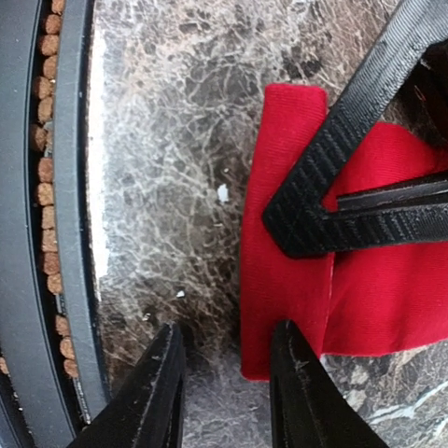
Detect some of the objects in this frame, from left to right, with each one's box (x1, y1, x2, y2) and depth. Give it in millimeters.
brown pellet: [37, 183, 54, 206], 92 mm
brown pellet: [37, 97, 53, 123], 87 mm
brown pellet: [38, 157, 53, 183], 91 mm
brown pellet: [42, 230, 58, 253], 93 mm
brown pellet: [42, 205, 55, 230], 94 mm
brown pellet: [43, 55, 57, 79], 87 mm
brown pellet: [43, 252, 60, 275], 94 mm
brown pellet: [44, 14, 62, 35], 84 mm
black plastic track: [53, 0, 109, 419], 86 mm
brown pellet: [55, 315, 70, 337], 98 mm
brown pellet: [60, 337, 76, 360], 99 mm
brown pellet: [63, 359, 78, 379], 100 mm

